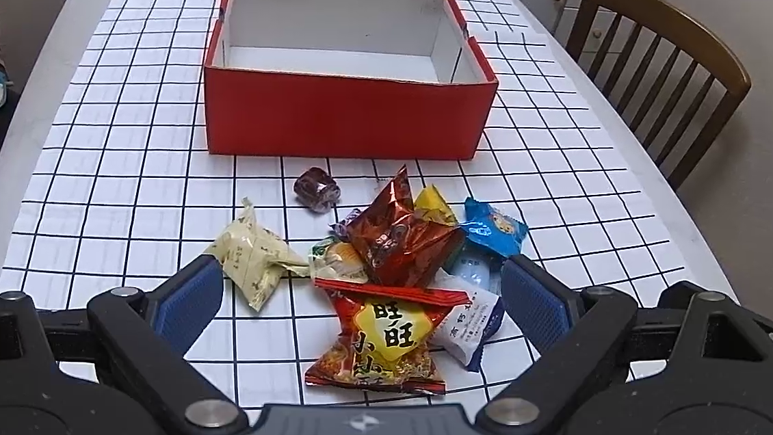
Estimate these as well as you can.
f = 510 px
Interpolating halfway from the pale cream packet @ (254, 255) toward the yellow packet @ (434, 205), is the new point to the right or left of where you started?
Answer:
Right
Does a band rising from the image's bottom edge touch the yellow packet @ (434, 205) before it touches the white-and-blue sachet @ (473, 320)?
Answer:
No
